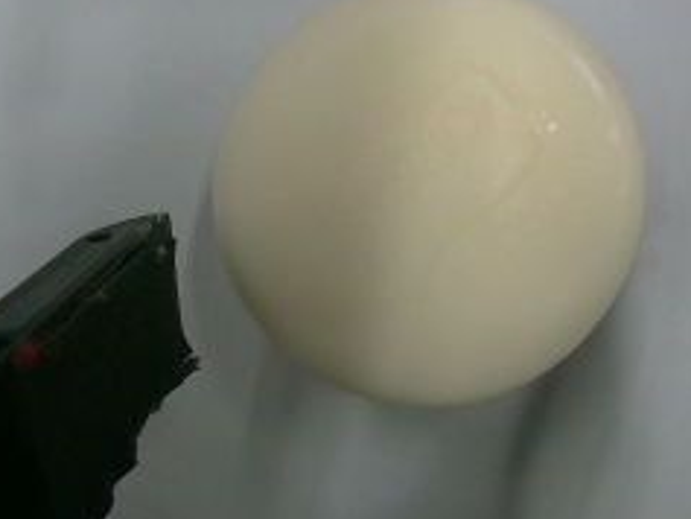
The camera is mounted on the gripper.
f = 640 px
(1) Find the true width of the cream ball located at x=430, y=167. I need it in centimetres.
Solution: 6cm.
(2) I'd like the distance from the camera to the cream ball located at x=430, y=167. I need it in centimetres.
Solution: 9cm.
